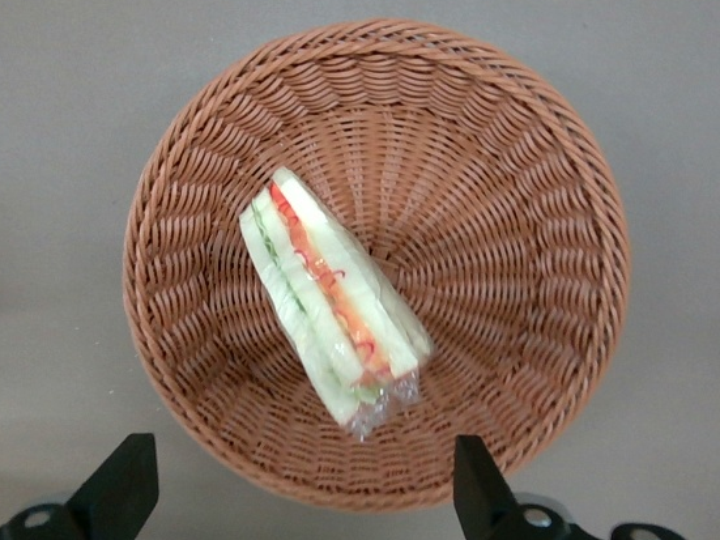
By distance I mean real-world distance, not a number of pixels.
<question>what is distance between the point at <318, 501> and the point at <416, 526>
Reply in plain English.</question>
<answer>Estimated: 11.0 cm.</answer>
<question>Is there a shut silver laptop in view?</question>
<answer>nope</answer>
